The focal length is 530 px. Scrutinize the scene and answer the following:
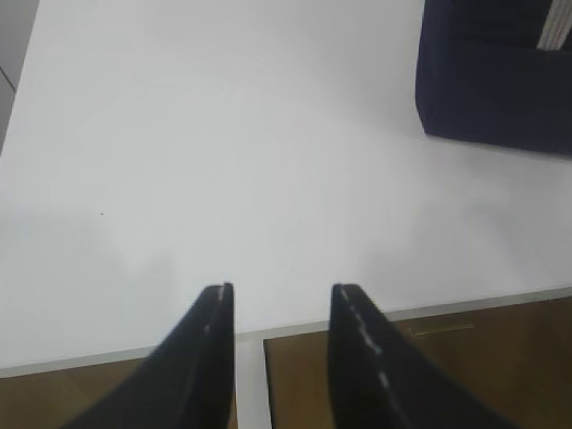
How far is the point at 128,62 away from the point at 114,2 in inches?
3.89

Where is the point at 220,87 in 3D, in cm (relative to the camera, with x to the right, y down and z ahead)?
(-5.8, -11.3, 46.7)

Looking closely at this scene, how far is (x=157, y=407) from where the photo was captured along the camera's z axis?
7.3 cm

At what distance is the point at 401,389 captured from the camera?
0.259 feet

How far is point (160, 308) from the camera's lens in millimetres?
359

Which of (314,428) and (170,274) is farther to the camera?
(314,428)

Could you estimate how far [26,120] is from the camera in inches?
18.31

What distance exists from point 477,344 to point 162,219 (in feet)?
2.814

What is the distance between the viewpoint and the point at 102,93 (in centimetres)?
47.4

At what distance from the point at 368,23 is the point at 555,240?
25.8cm

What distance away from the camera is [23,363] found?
349mm

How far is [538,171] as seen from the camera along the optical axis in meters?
0.392

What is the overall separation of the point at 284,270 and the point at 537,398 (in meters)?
0.849

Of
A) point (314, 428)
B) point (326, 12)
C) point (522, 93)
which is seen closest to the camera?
point (522, 93)

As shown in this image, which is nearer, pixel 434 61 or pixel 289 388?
pixel 434 61

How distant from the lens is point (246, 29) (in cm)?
50.5

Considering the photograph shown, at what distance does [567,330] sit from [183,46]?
0.941 metres

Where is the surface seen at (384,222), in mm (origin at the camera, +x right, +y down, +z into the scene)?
(69, 5, 380)

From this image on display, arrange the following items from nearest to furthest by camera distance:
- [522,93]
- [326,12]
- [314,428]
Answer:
[522,93], [326,12], [314,428]

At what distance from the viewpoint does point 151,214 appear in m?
0.399

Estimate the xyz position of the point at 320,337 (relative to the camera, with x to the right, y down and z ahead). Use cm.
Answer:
(2.5, 9.0, 40.2)

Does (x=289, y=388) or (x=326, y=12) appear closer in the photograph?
(x=326, y=12)
